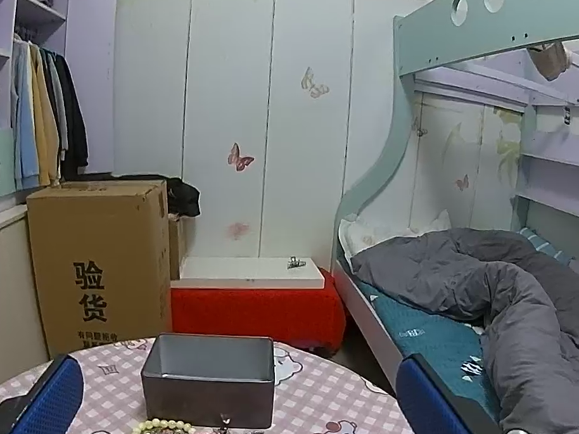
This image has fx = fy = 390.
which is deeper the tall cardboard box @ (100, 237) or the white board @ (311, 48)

The white board, I'd say.

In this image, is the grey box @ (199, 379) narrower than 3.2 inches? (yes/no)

No.

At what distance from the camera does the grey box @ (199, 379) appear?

Approximately 38.9 centimeters.

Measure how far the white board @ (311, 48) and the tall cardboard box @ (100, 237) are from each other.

Around 130.2 centimeters, point to point.

